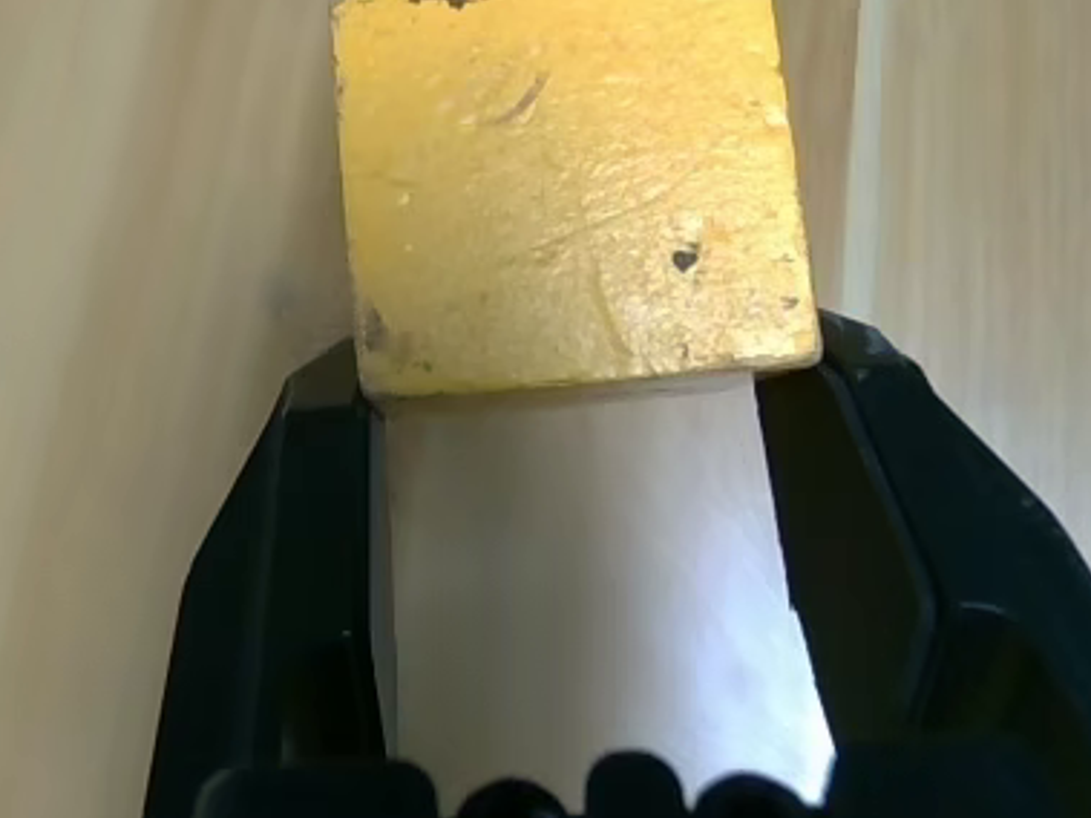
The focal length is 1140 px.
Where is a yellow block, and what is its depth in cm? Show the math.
Position in the image: (571, 171)
Edge pixels: (347, 200), (791, 155)
Size in pixels = √((791 - 347)² + (200 - 155)²) = 446 px
Actual size ≈ 4.2 cm
Depth = focal length × actual size / size in pixels = 1140 × 4.2 / 446 = 10.7 cm
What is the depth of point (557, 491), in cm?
22.3
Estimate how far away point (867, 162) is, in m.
0.236
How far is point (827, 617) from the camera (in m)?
0.104
